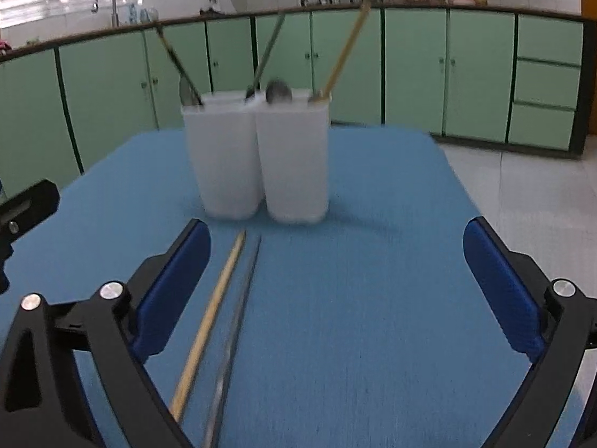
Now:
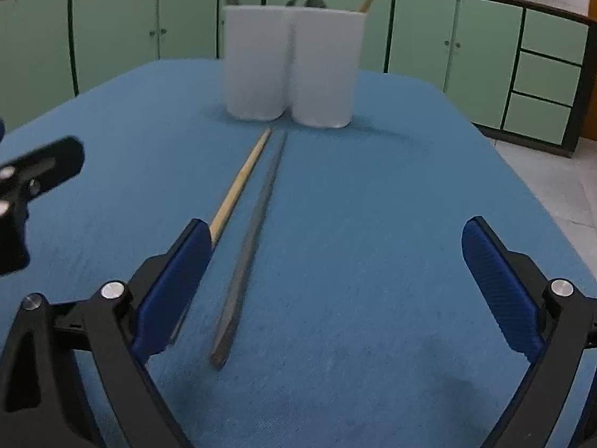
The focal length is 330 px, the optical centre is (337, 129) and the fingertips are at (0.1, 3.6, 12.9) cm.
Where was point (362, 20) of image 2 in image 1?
[324, 113]
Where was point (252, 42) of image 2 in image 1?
[216, 143]
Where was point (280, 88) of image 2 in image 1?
[252, 183]
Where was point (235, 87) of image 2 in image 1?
[207, 186]
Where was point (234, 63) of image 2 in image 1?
[203, 163]
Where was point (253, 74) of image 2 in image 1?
[220, 178]
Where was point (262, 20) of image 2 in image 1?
[222, 123]
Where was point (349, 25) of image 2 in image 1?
[310, 121]
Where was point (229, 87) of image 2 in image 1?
[201, 186]
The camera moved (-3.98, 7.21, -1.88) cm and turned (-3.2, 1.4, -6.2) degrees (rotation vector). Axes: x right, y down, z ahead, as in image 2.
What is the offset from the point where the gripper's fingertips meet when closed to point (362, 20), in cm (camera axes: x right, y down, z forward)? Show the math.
Match in image 1: (324, 113)
Lens distortion: small
Corrected for the turn = (324, 113) rotated by (3.2, -1.4, 6.2) degrees = (319, 93)
Shift in y = 93 - 20 = 73 px
Pixels from centre = 93 - 129 = -36 px
Depth = (focal length × move down - pixels from centre × move ahead) / shift = (330 × 7.21 - (-36) × (-1.88)) / 73 = (2379.3 - 67.68) / 73 = 2311.62 / 73 = 31.7 cm
Right of the camera ≈ 2.5 cm
Down from the camera ≈ -10.9 cm
Offset = (right, down, depth) - fingertips = (2.5, -10.9, 31.7) - (0.1, 3.6, 12.9) = (2.4, -14.5, 18.8) cm
Between the fingers? no
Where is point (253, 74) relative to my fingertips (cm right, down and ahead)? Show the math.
Match in image 1: (220, 178)
Lens distortion: small
Corrected for the turn = (220, 178) rotated by (3.2, -1.4, 6.2) degrees = (208, 146)
Shift in y = 146 - 74 = 72 px
Pixels from centre = 146 - 129 = 17 px
Depth = (focal length × move down - pixels from centre × move ahead) / shift = (330 × 7.21 - 17 × (-1.88)) / 72 = (2379.3 - (-31.96)) / 72 = 2411.26 / 72 = 33.5 cm
Right of the camera ≈ -8.8 cm
Down from the camera ≈ -5.9 cm
Offset = (right, down, depth) - fingertips = (-8.8, -5.9, 33.5) - (0.1, 3.6, 12.9) = (-8.9, -9.5, 20.6) cm
Between the fingers? no
